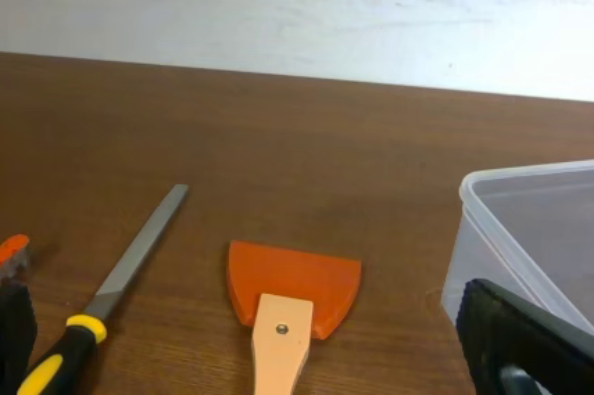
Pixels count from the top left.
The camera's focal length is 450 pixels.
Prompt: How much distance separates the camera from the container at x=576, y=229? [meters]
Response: About 0.292 meters from the camera.

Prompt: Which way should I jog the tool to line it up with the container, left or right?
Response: Going by the photo, right.

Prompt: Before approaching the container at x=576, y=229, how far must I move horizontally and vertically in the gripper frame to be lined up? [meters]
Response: It's 0.214 meters right and 0.105 meters down.

